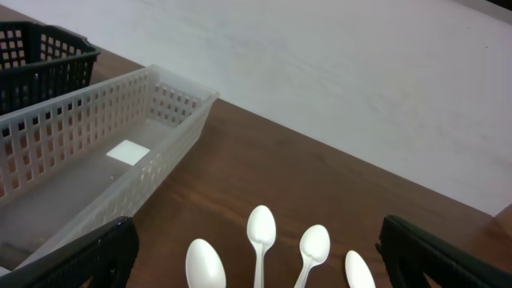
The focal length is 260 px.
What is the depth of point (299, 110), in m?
0.609
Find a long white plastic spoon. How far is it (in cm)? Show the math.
Position in the image: (203, 264)
Opposite edges: (186, 263), (221, 263)
Apparent size = 221 - 186 = 35 px
True size ≈ 3.4 cm
Depth = focal length · true size / apparent size = 260 · 3.4 / 35 = 25.3 cm
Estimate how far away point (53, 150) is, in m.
0.277
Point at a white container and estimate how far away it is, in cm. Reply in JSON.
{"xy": [70, 187], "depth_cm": 28.3}
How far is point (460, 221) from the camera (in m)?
0.542
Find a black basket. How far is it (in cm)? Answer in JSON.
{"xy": [58, 59], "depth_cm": 33.4}
